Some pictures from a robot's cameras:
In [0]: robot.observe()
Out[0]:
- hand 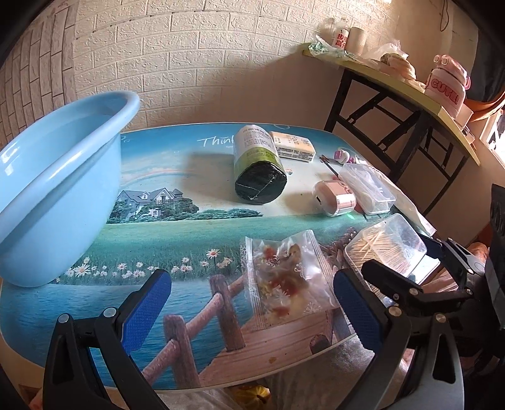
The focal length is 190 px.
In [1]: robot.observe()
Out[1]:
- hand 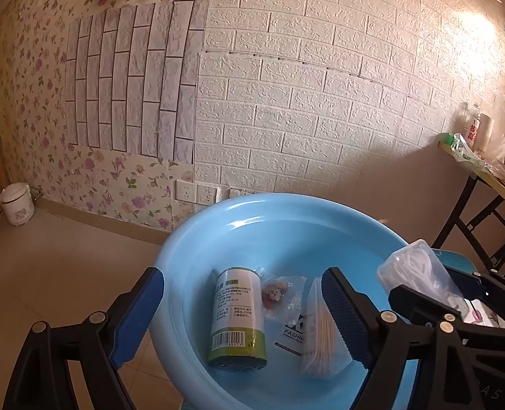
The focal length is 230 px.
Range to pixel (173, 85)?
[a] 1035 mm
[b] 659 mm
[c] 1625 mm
[b] 659 mm
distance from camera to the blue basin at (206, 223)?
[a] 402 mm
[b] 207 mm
[b] 207 mm
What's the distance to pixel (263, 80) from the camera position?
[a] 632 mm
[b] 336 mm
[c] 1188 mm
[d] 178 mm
[a] 632 mm
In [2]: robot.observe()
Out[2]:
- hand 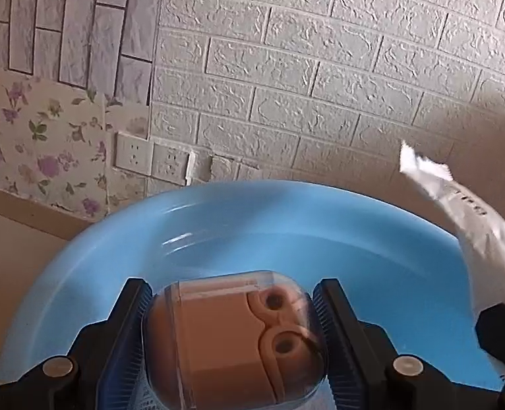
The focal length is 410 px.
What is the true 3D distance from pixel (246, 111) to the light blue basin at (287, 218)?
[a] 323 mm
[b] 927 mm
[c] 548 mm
[c] 548 mm
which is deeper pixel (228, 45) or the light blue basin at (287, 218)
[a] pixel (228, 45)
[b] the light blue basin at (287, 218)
[a] pixel (228, 45)
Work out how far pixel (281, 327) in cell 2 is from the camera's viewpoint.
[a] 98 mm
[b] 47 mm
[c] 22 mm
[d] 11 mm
[a] 98 mm
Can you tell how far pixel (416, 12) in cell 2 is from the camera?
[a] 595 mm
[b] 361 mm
[a] 595 mm
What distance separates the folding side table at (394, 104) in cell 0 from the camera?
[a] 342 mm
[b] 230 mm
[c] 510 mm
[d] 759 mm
[c] 510 mm
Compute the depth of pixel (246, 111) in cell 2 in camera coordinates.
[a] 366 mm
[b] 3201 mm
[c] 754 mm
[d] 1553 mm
[c] 754 mm
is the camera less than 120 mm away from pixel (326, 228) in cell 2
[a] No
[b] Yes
[a] No
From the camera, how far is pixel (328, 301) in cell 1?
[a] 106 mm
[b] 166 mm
[a] 106 mm
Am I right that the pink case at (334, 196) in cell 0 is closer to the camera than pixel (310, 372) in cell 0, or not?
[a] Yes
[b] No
[b] No
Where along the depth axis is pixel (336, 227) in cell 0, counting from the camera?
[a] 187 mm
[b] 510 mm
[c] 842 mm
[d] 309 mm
[a] 187 mm
